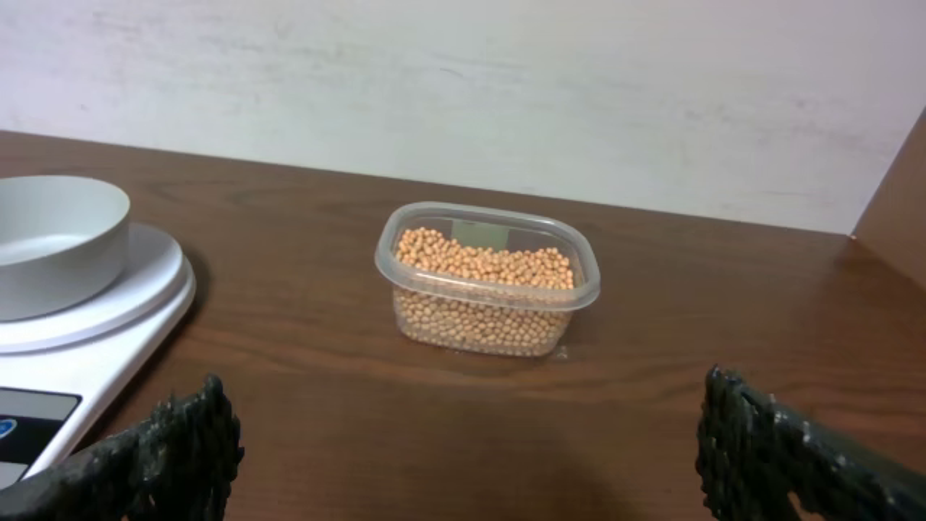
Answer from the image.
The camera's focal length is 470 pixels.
The scale at x=75, y=352 — depth?
Options: 14.2 cm | 3.7 cm | 27.7 cm | 7.2 cm
27.7 cm

Does the scale at x=75, y=352 appear on the right-hand side relative to the gripper?
Options: No | Yes
No

